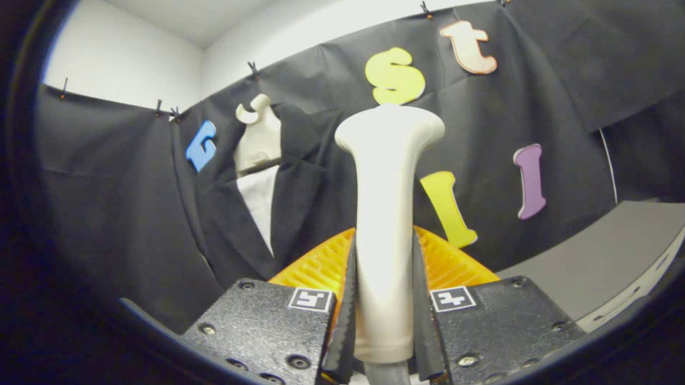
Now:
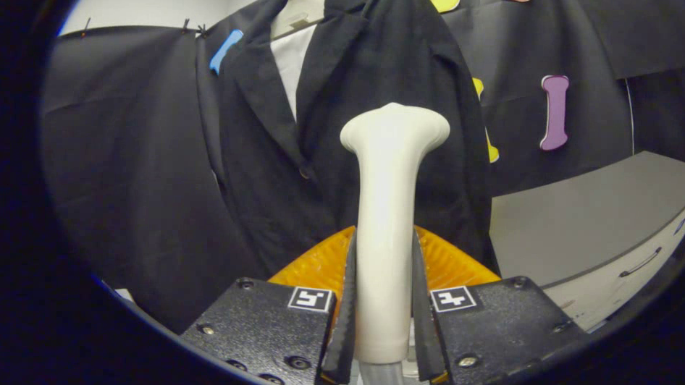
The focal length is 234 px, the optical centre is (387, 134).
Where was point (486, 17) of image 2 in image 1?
[452, 98]
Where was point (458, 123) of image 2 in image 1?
hidden
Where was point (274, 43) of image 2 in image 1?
[240, 182]
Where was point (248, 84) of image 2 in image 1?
[225, 223]
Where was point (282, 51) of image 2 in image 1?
[249, 192]
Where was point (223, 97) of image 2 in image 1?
[203, 225]
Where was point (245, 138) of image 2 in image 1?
[233, 268]
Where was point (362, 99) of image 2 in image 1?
hidden
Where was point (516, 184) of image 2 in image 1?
[500, 257]
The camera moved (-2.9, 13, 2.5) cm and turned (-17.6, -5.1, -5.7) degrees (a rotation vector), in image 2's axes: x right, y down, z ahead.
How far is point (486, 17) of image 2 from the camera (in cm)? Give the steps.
In image 1: (452, 98)
Lens distortion: too large to triangulate
Estimated depth: about 65.9 cm
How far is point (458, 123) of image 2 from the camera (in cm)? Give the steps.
In image 1: hidden, so can't triangulate
Estimated depth: about 27.9 cm
